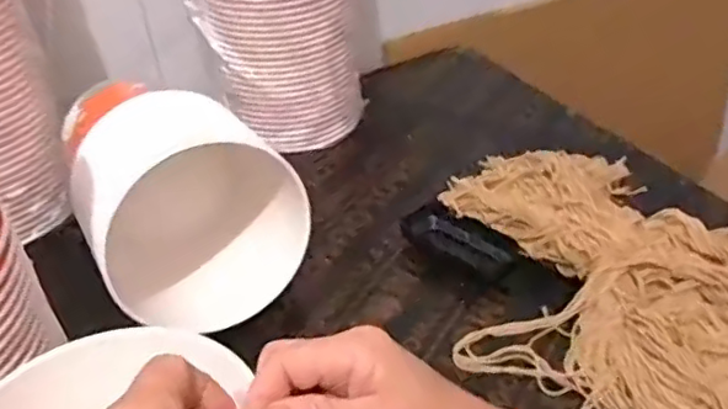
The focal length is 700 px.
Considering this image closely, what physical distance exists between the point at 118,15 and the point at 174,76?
0.09 m

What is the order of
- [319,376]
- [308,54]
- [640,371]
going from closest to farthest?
[319,376] < [640,371] < [308,54]

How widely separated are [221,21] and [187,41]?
120mm

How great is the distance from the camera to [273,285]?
58.4cm

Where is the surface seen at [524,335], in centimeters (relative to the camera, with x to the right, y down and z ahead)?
(12.8, 10.4, 56.1)

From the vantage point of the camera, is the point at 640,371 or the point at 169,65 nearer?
the point at 640,371

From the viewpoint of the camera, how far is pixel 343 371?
0.33 m

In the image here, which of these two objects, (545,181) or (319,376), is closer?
(319,376)

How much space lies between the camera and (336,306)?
2.023 ft

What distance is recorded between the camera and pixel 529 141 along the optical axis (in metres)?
0.83

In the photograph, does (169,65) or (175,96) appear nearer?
(175,96)

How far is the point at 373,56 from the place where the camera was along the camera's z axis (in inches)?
38.75

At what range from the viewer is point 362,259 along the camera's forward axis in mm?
663

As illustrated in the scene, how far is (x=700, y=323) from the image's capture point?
52.2 centimetres

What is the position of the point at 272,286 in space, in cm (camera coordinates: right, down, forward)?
(-7.6, 6.8, 58.3)

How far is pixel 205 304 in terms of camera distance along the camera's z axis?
0.56m

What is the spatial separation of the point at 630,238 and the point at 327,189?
31.8cm

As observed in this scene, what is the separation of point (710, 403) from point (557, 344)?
11.5 cm

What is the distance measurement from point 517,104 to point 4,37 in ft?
1.82

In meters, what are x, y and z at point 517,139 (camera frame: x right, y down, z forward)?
(0.182, -0.077, 0.836)

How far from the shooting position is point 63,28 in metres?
0.77

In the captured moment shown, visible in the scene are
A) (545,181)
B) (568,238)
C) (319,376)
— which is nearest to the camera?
(319,376)

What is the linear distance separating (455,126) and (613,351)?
1.293 feet
